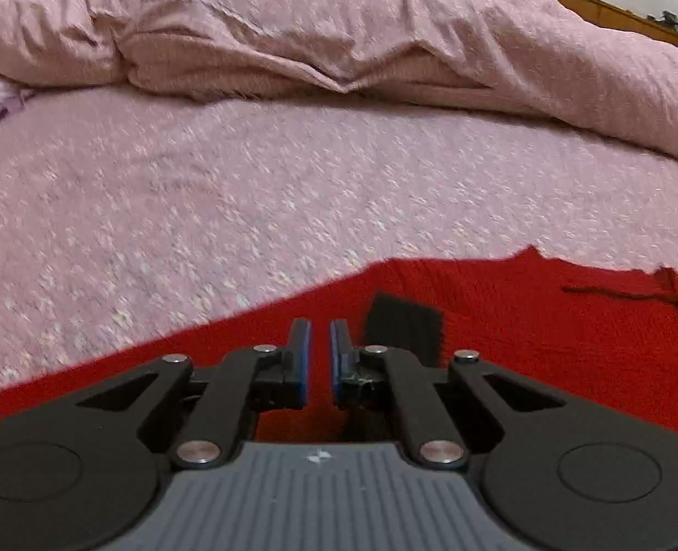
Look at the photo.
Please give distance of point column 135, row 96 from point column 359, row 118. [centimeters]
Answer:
around 31.2cm
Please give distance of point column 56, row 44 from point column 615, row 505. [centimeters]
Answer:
around 70.3cm
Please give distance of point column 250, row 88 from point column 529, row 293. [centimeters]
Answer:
around 40.5cm
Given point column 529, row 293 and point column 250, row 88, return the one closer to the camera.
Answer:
point column 529, row 293
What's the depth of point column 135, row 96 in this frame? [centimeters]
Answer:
around 47.9cm
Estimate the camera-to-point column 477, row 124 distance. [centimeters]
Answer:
around 48.0cm
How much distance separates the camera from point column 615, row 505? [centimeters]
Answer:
around 4.4cm
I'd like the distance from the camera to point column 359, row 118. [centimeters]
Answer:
around 45.6cm
